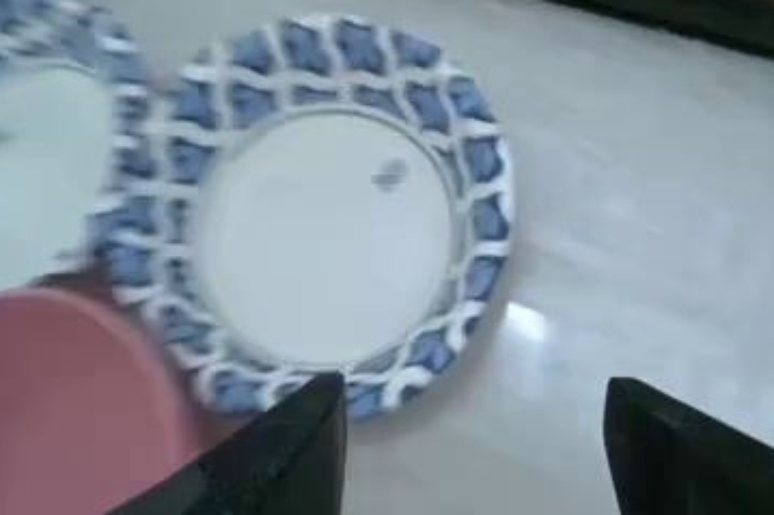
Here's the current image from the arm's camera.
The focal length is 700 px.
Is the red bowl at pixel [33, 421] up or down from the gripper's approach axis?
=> down
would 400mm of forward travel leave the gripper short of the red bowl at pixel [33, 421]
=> nope
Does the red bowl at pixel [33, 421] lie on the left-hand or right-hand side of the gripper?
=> left
